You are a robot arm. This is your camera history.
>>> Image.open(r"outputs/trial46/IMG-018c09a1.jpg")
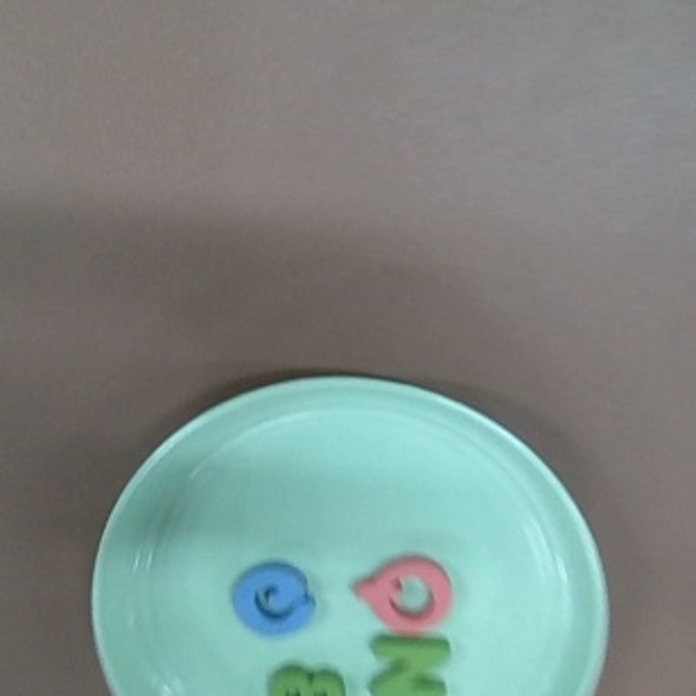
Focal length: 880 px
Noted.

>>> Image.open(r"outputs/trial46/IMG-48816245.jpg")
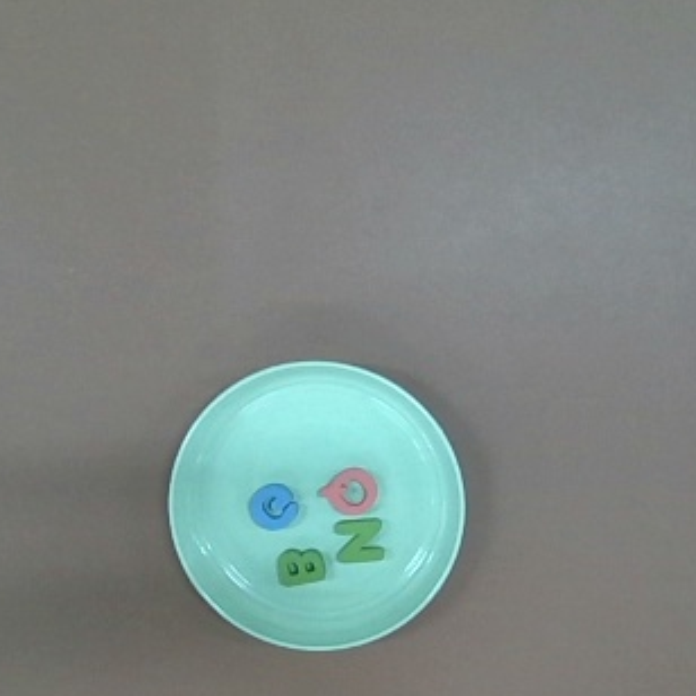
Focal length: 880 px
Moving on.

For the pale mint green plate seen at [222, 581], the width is 20.0 cm.
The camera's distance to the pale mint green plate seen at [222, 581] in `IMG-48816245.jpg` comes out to 60.9 cm.
